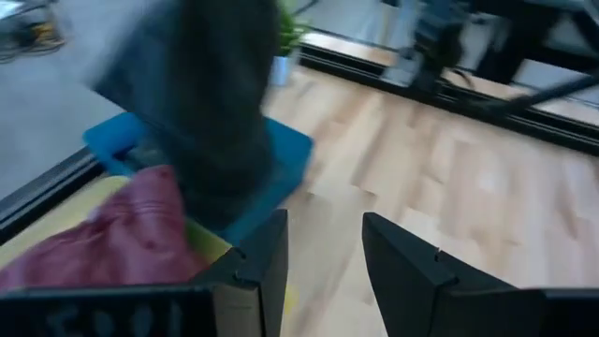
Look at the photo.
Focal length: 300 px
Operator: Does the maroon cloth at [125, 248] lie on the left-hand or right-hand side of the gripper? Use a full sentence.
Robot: Relative to my fingers, the maroon cloth is on my left.
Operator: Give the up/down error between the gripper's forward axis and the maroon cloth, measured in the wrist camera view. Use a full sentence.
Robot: To bring the jaws onto the maroon cloth vertically in the wrist view, the gripper should travel 9.0 cm down.
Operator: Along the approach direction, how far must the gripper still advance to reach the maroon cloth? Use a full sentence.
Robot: The maroon cloth lies ahead of the gripper tips, along the gripper axis, by 11.7 cm.
